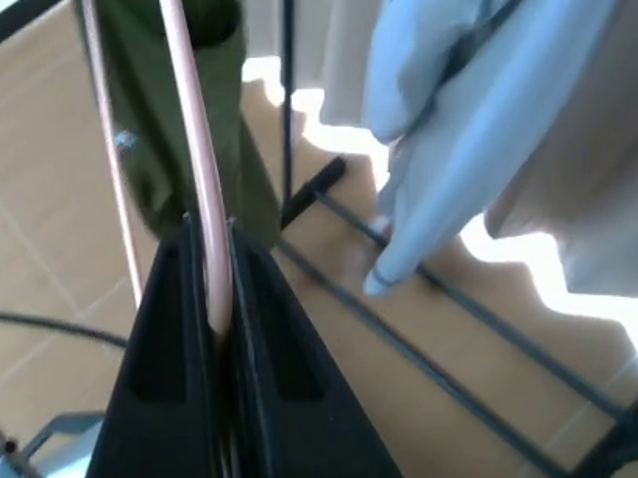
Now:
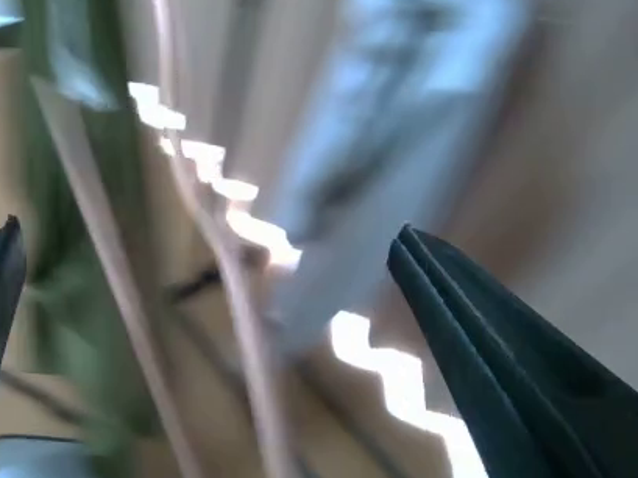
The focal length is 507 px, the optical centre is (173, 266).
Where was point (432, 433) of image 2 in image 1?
[591, 317]
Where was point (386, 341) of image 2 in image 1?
[519, 226]
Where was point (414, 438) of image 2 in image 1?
[569, 326]
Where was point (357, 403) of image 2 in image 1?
[501, 302]
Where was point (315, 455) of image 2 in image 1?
[456, 363]
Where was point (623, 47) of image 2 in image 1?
out of view
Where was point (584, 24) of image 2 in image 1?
out of view
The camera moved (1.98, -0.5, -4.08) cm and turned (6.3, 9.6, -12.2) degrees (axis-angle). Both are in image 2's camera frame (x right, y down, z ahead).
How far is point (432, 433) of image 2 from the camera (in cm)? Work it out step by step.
Same point in image 1: (591, 317)
Lens distortion: too large to triangulate
Depth by eye ≈ 105.8 cm
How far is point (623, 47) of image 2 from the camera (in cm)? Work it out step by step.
Same point in image 1: out of view, so can't triangulate
Depth by eye ≈ 52.5 cm
